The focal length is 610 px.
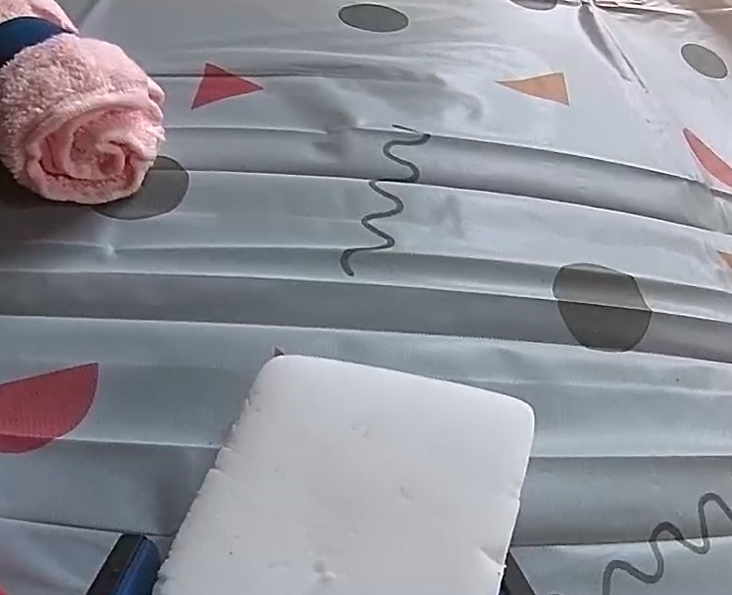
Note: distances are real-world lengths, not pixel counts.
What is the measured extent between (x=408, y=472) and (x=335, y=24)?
0.684ft

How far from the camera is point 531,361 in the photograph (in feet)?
0.488

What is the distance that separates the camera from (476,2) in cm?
27.9

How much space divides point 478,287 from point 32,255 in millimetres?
122

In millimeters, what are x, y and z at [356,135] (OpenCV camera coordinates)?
(-3, -53, 196)

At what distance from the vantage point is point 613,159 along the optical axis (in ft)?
0.682

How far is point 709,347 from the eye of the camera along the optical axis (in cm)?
16.1

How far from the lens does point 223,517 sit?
0.313 feet

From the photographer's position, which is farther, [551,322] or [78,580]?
[551,322]

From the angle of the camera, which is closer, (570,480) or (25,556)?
(25,556)

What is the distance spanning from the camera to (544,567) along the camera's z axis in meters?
0.117

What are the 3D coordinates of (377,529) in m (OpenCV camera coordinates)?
(0.002, 0.038, 0.095)

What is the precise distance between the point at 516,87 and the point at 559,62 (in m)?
0.039

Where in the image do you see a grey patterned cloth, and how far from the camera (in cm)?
[514, 194], 18.7 cm

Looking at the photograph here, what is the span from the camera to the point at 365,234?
16.8cm

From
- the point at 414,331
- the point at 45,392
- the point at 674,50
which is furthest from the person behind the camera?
the point at 674,50

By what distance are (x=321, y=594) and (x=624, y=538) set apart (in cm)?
7.6

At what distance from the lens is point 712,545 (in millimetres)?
124
